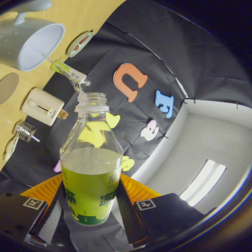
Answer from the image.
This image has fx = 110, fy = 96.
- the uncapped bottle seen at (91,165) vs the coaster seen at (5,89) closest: uncapped bottle
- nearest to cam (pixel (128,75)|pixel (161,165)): pixel (128,75)
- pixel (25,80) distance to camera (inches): 10.8
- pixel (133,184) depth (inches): 4.3
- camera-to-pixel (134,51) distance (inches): 29.5
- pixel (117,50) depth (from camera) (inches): 26.6
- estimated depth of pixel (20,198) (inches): 1.5
